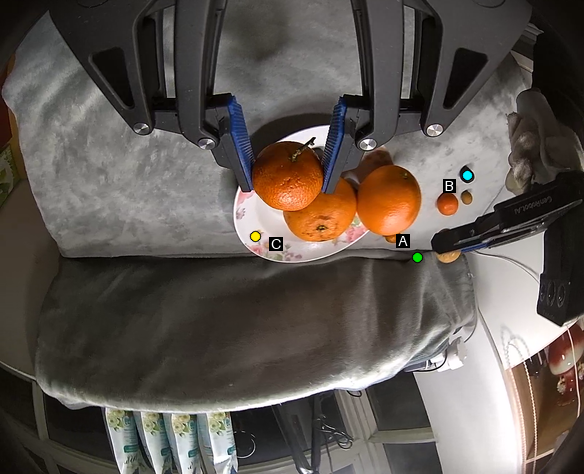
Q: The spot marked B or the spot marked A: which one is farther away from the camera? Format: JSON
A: {"result": "spot marked A"}
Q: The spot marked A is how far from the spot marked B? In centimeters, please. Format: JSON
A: {"result_cm": 20.6}
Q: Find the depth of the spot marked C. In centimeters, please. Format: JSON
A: {"result_cm": 24.2}
